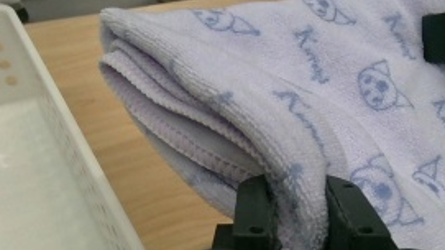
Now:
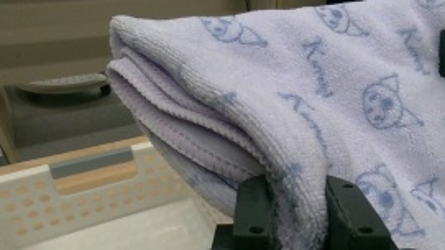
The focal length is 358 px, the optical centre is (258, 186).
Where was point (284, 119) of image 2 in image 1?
moved
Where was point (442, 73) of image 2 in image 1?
moved
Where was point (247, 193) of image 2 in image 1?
on the gripper
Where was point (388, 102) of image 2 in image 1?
moved
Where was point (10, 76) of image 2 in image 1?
out of view
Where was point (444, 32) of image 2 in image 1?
moved
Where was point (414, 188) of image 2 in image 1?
moved
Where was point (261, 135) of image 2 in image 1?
moved
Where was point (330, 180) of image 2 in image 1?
moved
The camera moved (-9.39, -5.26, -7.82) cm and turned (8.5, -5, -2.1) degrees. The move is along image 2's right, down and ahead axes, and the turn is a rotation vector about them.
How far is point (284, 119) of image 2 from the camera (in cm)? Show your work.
Same point in image 1: it moved, so can't triangulate
Depth by eye ≈ 10.2 cm
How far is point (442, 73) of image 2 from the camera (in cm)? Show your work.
Same point in image 1: it moved, so can't triangulate
Depth by eye ≈ 17.9 cm
